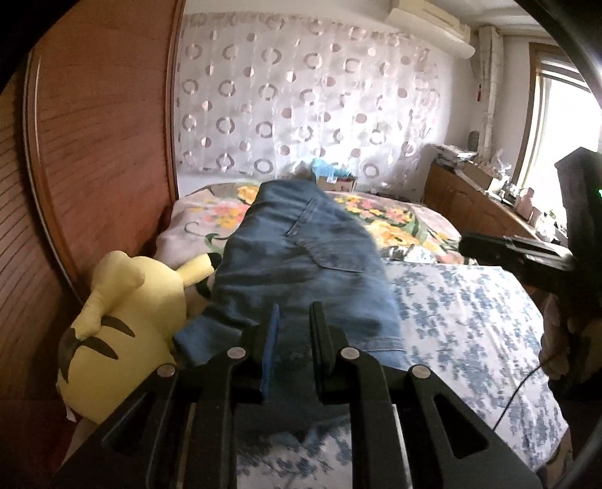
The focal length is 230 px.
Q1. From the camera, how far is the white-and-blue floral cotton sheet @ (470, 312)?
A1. 30.9 centimetres

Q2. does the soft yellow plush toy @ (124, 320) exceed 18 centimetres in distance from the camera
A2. yes

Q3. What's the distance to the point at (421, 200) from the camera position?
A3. 206.9 centimetres

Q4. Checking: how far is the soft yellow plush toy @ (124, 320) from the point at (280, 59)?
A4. 190.7 centimetres

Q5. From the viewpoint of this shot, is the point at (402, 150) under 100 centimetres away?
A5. no

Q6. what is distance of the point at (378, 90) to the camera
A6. 149.5 centimetres

